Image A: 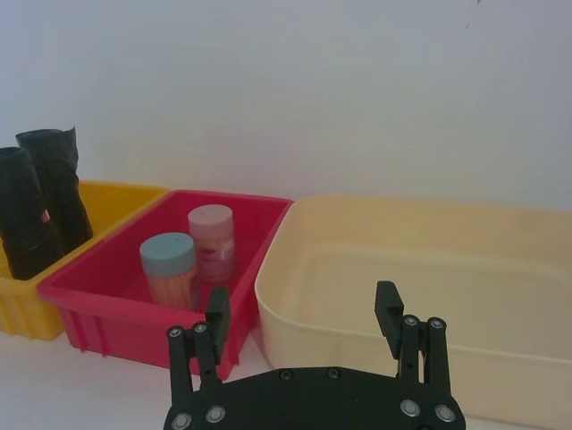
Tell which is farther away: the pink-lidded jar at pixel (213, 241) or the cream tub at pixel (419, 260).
The cream tub.
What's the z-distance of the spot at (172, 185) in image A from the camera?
Approximately 0.600 metres.
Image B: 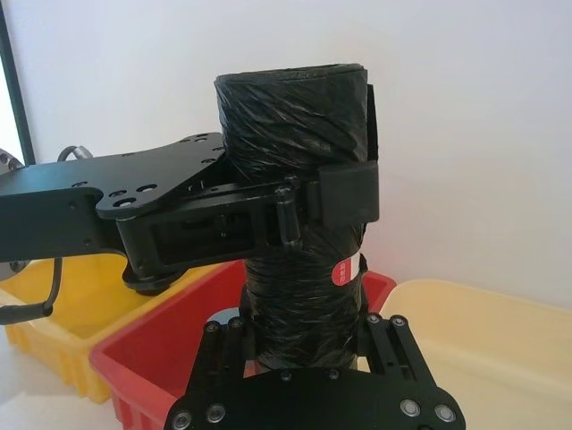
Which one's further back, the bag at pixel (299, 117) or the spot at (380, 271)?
The spot at (380, 271).
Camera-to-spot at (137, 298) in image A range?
Approximately 0.386 metres.
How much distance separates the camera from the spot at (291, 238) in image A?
Approximately 0.423 metres.
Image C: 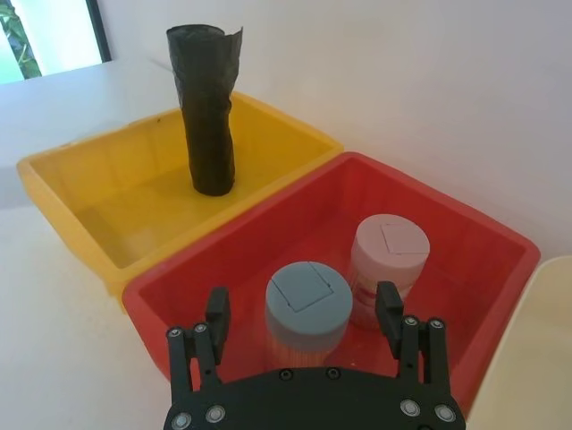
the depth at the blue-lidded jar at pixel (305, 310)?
Approximately 0.192 metres.
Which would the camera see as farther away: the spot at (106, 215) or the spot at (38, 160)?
The spot at (106, 215).
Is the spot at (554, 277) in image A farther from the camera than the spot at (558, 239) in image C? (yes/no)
Yes.
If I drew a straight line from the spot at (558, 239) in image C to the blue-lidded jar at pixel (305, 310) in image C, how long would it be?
Approximately 0.275 metres.
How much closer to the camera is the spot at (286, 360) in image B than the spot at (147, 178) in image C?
0.249 metres.
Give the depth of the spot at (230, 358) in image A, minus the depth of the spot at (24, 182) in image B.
0.171 metres.
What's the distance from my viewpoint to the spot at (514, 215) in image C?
Approximately 0.339 metres.
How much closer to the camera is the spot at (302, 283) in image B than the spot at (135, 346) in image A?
0.168 metres.
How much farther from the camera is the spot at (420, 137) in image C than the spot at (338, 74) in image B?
0.282 metres.
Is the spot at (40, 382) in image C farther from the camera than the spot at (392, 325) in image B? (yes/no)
Yes.
